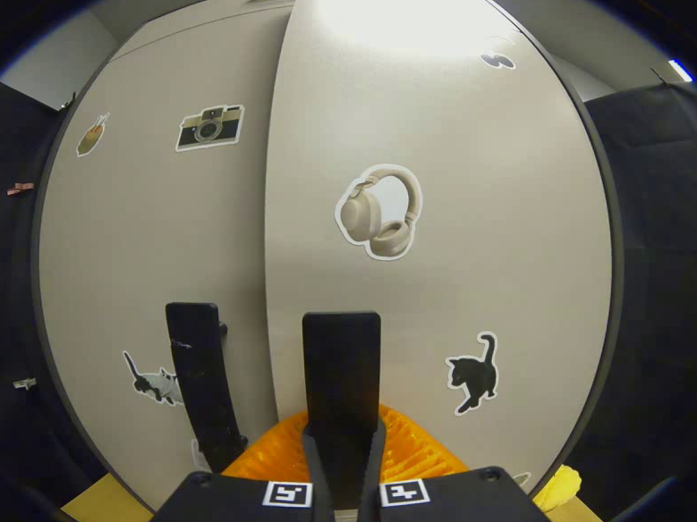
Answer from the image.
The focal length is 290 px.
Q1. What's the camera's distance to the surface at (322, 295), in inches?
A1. about 5.3 inches

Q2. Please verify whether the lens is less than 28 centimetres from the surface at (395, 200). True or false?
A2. true

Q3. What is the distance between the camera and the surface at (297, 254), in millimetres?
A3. about 133 millimetres

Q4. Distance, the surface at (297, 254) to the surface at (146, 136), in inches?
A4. about 7.1 inches

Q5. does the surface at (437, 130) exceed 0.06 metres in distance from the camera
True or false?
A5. true

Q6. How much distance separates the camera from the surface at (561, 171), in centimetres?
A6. about 13.5 centimetres

